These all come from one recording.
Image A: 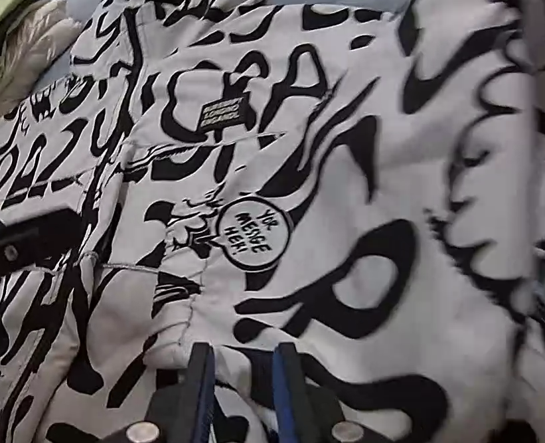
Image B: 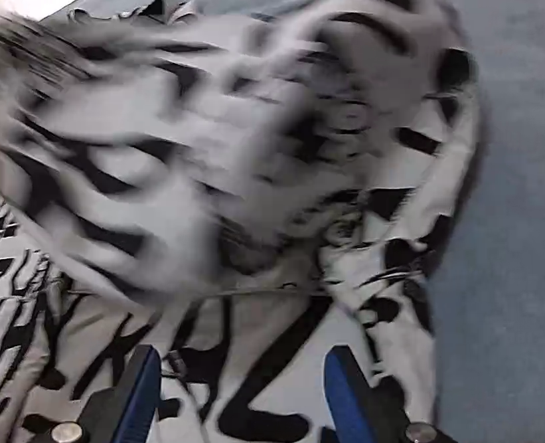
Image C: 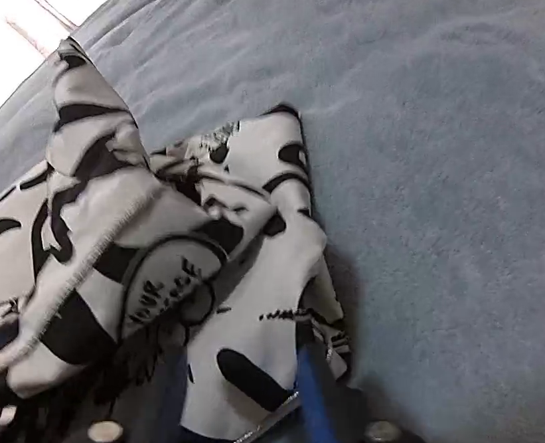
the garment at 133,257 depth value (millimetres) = 160
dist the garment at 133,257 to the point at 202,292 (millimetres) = 41
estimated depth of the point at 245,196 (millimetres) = 201
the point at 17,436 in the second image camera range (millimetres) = 180
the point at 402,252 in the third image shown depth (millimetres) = 179
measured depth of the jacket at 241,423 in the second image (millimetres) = 162
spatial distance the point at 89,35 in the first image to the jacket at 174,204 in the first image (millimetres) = 377
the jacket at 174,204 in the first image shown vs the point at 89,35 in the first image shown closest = jacket at 174,204 in the first image shown
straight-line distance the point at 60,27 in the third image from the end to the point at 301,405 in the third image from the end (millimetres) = 722
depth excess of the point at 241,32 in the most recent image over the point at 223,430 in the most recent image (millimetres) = 292
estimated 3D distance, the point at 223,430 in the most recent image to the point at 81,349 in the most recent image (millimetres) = 67
